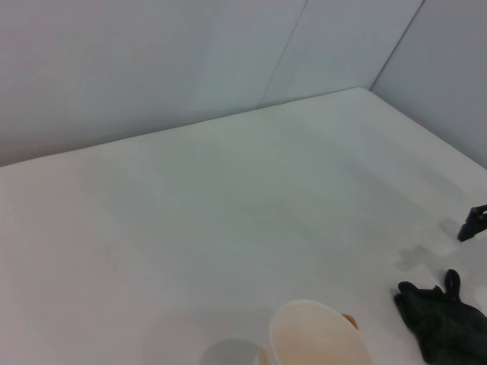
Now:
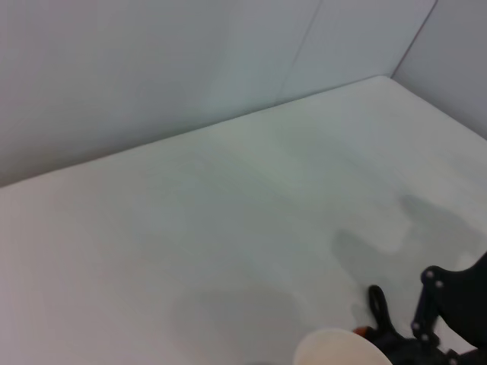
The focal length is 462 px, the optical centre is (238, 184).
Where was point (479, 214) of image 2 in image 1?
[451, 216]
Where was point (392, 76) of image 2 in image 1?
[370, 88]
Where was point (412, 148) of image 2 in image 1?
[389, 154]
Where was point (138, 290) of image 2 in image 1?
[124, 268]
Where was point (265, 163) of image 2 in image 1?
[248, 160]
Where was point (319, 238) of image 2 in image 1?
[298, 230]
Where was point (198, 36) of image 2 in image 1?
[187, 34]
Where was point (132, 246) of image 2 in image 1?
[119, 229]
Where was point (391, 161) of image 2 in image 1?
[368, 164]
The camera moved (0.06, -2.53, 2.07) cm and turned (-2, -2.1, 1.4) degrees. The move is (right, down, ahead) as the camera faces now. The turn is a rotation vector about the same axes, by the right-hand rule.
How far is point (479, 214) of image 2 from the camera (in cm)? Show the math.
Match in image 1: (451, 216)
Lens distortion: small
Without the rotation = (451, 216) rotated by (2, 2.1, -1.4) degrees = (472, 195)
Disparity in y = 195 - 214 = -19 px
Pixels from centre = 195 - 184 = 11 px
Depth = (focal length * move down - pixels from centre * move ahead) / disparity = (462 * (-2.53) - 11 * 2.07) / (-19) = (-1168.86 - 22.77) / (-19) = -1191.63 / (-19) = 62.7 cm
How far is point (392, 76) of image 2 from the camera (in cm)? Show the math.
Match in image 1: (370, 88)
Lens distortion: small
Without the rotation = (370, 88) rotated by (2, 2.1, -1.4) degrees = (387, 66)
Disparity in y = 66 - 76 = -10 px
Pixels from centre = 66 - 184 = -118 px
Depth = (focal length * move down - pixels from centre * move ahead) / disparity = (462 * (-2.53) - (-118) * 2.07) / (-10) = (-1168.86 - (-244.26)) / (-10) = -924.6 / (-10) = 92.5 cm
